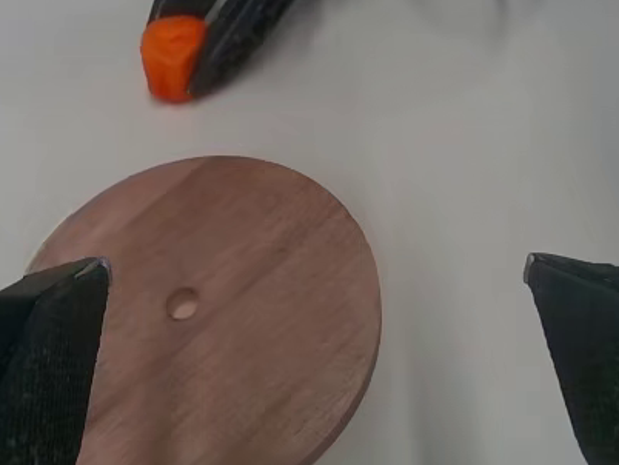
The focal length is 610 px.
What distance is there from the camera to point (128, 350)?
219 millimetres

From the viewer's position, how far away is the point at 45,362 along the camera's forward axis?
73mm

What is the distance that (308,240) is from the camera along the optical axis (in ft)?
0.768

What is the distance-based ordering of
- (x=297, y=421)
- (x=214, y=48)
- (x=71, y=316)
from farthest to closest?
1. (x=214, y=48)
2. (x=297, y=421)
3. (x=71, y=316)

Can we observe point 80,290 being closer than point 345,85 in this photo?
Yes

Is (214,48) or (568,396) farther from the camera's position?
(214,48)

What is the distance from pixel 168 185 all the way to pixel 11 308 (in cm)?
19.0

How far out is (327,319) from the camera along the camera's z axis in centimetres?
21.6

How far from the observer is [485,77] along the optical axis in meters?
0.283

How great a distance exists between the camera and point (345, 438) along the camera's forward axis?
0.205 m

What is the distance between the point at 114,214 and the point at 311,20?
5.79 inches

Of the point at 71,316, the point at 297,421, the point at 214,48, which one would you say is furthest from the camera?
the point at 214,48

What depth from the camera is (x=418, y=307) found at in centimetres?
22.6

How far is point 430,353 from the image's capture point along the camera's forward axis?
21.6cm

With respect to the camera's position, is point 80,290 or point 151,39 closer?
point 80,290

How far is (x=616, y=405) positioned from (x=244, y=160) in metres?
0.200

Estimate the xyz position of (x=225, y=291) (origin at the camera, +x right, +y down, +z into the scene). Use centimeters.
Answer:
(-3.2, 2.2, 22.7)

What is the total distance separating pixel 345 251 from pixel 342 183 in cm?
4.1

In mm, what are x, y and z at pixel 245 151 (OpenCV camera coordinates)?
(-29, -37, 276)

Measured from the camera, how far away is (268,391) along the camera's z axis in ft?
0.672

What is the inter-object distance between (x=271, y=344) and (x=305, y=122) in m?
0.112

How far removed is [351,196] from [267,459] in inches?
4.38

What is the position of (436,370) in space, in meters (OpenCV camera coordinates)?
(0.043, 0.047, 0.213)
